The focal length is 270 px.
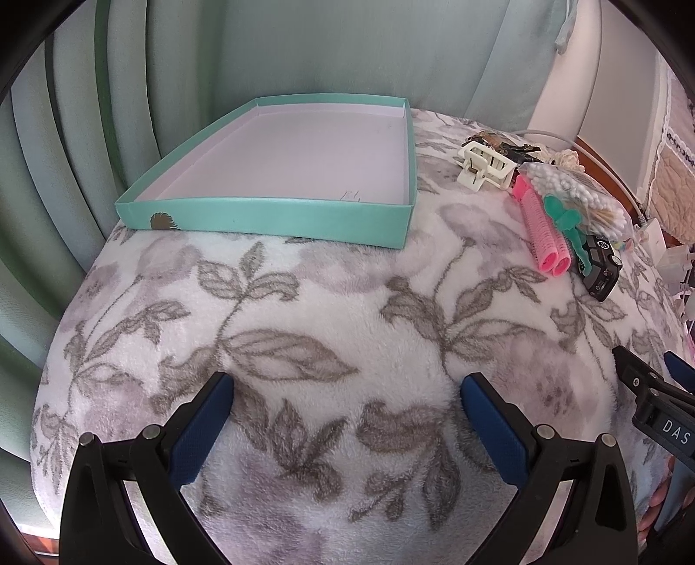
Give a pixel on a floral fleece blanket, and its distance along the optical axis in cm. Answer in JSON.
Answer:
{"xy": [304, 313], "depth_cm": 12.6}

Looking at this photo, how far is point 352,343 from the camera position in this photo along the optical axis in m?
0.116

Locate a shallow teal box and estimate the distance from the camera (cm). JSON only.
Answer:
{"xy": [269, 215], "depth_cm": 14.0}

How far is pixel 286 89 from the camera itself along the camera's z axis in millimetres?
304

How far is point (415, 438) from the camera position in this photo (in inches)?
3.60

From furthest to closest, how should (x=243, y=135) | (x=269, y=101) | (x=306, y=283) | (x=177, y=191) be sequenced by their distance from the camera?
(x=269, y=101)
(x=243, y=135)
(x=177, y=191)
(x=306, y=283)

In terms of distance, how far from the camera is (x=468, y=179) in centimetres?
19.8

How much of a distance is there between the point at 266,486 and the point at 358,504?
0.035m

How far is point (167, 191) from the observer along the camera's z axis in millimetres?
201

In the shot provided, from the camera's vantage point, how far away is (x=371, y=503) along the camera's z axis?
76 mm

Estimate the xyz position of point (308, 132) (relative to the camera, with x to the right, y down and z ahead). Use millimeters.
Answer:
(-43, -188, 260)

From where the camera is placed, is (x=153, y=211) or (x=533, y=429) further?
(x=153, y=211)

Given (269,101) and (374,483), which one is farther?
(269,101)

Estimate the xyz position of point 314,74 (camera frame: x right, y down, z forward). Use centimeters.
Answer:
(-4.6, -32.6, 28.5)

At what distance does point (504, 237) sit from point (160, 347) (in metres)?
0.224

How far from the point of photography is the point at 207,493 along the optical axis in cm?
7.4

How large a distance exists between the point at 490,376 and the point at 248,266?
137mm

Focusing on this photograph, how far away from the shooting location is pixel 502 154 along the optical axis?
204 mm

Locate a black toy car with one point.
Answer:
(602, 272)

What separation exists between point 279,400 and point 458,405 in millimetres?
75
